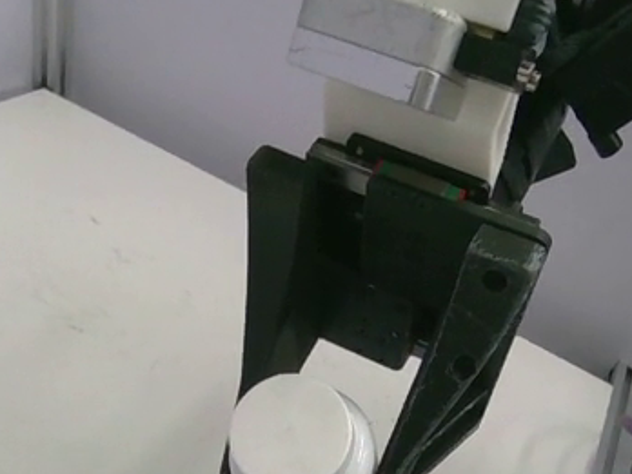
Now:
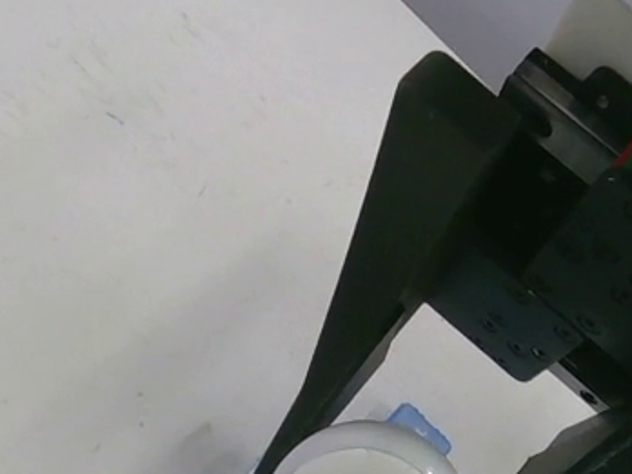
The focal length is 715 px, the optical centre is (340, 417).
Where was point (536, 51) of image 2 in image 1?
[319, 138]
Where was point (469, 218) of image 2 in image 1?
[317, 247]
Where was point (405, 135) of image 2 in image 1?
[258, 191]
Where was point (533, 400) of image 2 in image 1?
[465, 469]
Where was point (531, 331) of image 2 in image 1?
[385, 319]
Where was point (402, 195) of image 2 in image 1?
[267, 229]
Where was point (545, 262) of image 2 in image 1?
[367, 255]
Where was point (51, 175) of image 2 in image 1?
[32, 375]
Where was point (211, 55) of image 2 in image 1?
[142, 273]
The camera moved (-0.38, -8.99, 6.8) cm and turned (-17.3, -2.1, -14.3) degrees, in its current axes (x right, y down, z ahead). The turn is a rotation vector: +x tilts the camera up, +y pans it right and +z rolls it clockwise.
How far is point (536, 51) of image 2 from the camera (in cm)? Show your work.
Same point in image 1: (319, 138)
Lens distortion: small
Corrected for the turn = (319, 138) rotated by (17.3, 2.1, 14.3) degrees = (457, -144)
Shift in y = -144 − 51 = -195 px
Pixels from centre = -144 − 417 = -561 px
Depth = (focal length × move down − pixels from centre × move ahead) ÷ shift = (715 × (-8.99) − (-561) × 6.8) ÷ (-195) = (-6427.85 − (-3814.8)) ÷ (-195) = -2613.05 ÷ (-195) = 13.4 cm
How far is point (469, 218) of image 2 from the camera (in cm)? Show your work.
Same point in image 1: (317, 247)
Lens distortion: small
Corrected for the turn = (317, 247) rotated by (17.3, 2.1, 14.3) degrees = (420, -2)
Shift in y = -2 − 218 = -220 px
Pixels from centre = -2 − 417 = -419 px
Depth = (focal length × move down − pixels from centre × move ahead) ÷ shift = (715 × (-8.99) − (-419) × 6.8) ÷ (-220) = (-6427.85 − (-2849.2)) ÷ (-220) = -3578.65 ÷ (-220) = 16.3 cm
